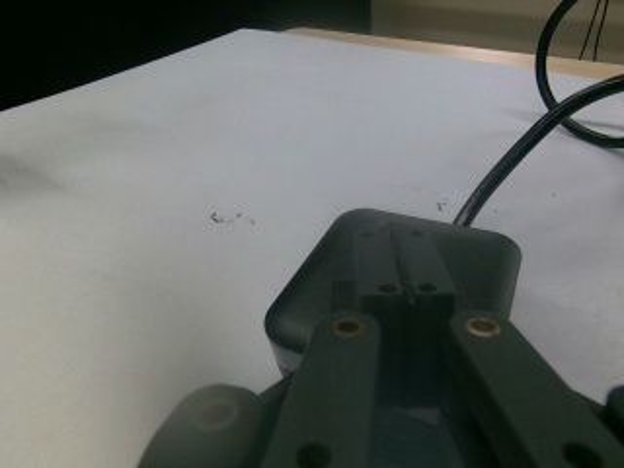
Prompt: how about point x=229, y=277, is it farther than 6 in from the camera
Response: Yes

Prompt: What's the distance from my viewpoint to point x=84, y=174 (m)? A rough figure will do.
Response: 0.32 m

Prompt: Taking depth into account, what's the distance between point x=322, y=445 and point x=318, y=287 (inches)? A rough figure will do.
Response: 3 in

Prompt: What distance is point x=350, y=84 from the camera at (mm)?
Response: 393 mm

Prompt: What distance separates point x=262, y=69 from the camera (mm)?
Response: 460 mm

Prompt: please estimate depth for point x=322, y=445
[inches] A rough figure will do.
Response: 2 in

